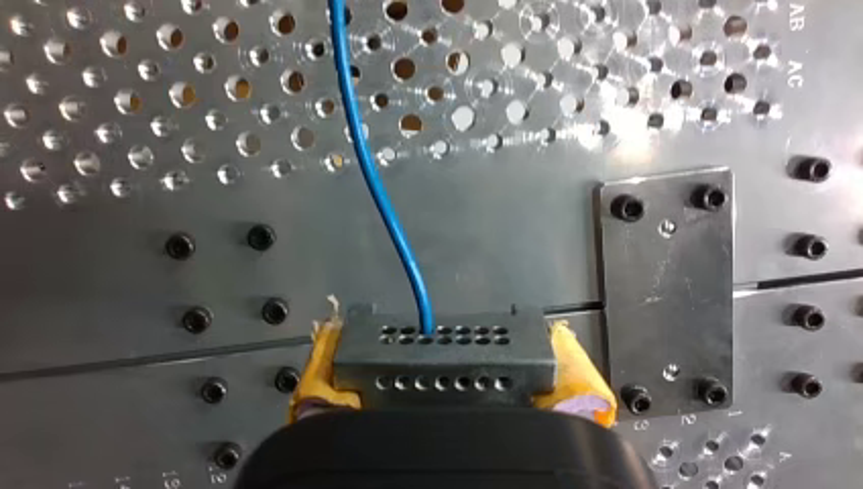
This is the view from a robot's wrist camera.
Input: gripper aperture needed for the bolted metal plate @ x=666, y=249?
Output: My estimate is 4.9 centimetres.
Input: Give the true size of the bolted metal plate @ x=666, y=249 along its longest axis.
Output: Probably 9.8 centimetres.
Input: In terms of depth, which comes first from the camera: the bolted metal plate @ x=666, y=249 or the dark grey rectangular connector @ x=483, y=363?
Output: Should be the dark grey rectangular connector.
